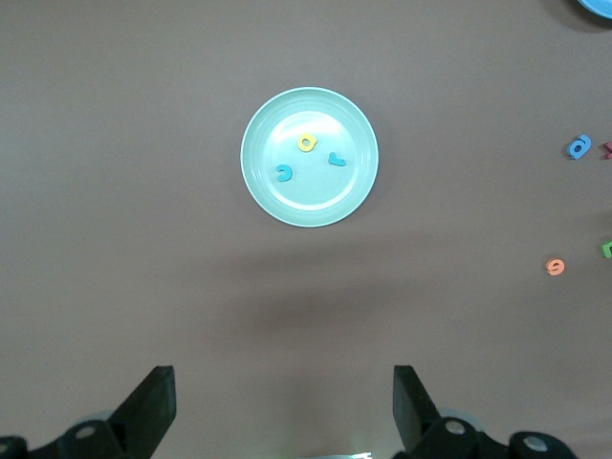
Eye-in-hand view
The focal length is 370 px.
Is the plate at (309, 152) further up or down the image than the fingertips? up
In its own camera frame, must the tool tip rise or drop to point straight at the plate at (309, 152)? up
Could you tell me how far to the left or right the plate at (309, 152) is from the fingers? right 0.010 meters
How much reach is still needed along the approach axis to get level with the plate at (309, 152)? 0.398 meters
